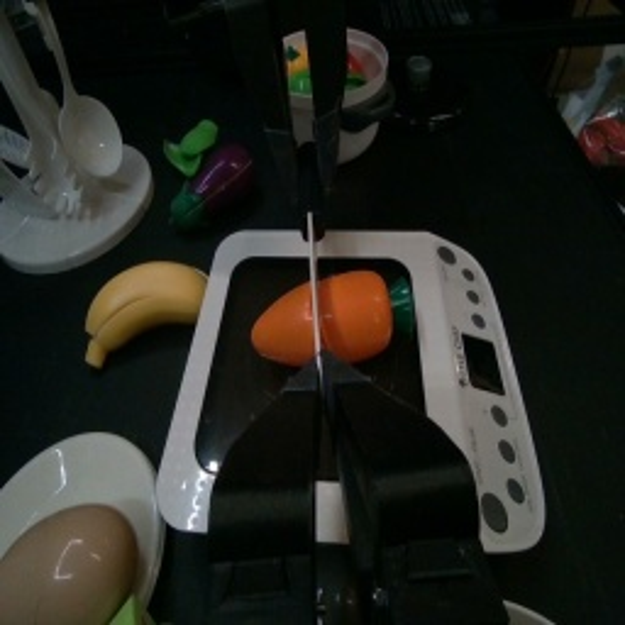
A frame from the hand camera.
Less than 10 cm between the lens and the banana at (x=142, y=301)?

no

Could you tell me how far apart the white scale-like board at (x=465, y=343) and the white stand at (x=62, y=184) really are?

approximately 34.7 cm

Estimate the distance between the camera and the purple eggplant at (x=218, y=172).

approximately 35.7 cm

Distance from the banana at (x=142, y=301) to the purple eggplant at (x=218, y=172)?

approximately 13.0 cm

